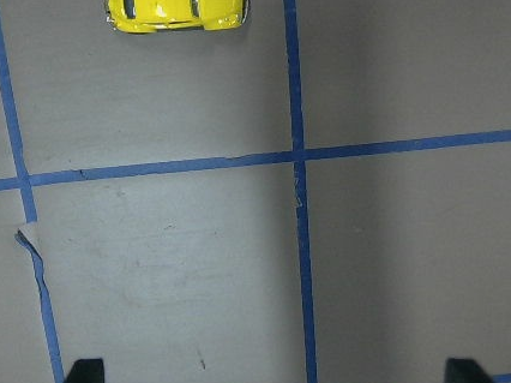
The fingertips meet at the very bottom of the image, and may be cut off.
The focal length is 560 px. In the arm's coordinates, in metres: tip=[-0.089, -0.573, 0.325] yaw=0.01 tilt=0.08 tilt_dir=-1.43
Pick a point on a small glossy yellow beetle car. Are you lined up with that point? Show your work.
Small glossy yellow beetle car: pixel (145, 1)
Spot straight below the gripper: (240, 166)
Offset right in the picture ≈ -0.071 m
Offset up in the picture ≈ 0.137 m
Picture right, in the arm's axes = (cos(yaw), sin(yaw)) = (cos(0.01), sin(0.01)) = (1.000, 0.010)
Picture up, in the arm's axes = (-sin(yaw), cos(yaw)) = (-0.010, 1.000)
Move = offset right × picture right + offset up × picture up = -0.071 × (1.000, 0.010) + 0.137 × (-0.010, 1.000) = (-0.072, 0.136) m
Goal = tip + move = (-0.089, -0.573) + (-0.072, 0.136) = (-0.161, -0.437) m
Distance to move = √((-0.072)² + 0.136²) = 0.154 m
Lined up (within 0.02 m)? 0.154 ≥ 0.02, so no
